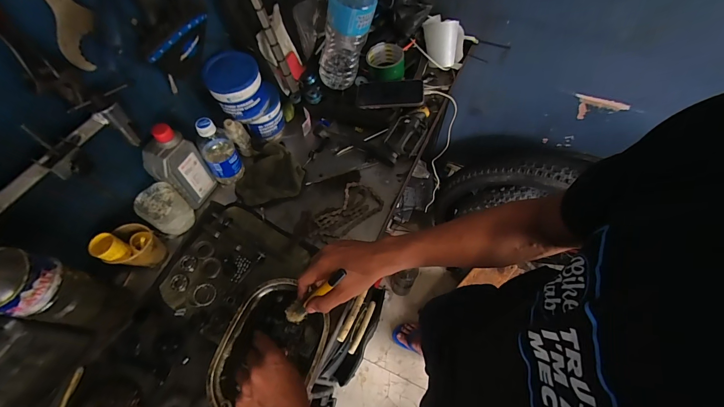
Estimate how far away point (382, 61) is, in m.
0.74
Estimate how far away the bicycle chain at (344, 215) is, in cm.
66.0
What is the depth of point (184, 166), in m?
0.59
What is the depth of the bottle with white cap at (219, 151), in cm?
64.7
